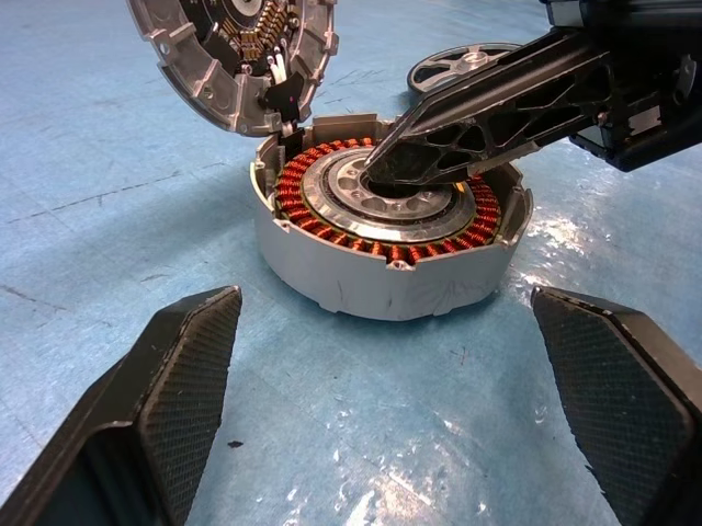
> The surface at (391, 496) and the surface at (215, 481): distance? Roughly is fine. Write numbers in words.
four centimetres
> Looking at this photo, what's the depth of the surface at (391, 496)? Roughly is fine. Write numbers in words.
ten centimetres
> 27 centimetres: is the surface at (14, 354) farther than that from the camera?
no
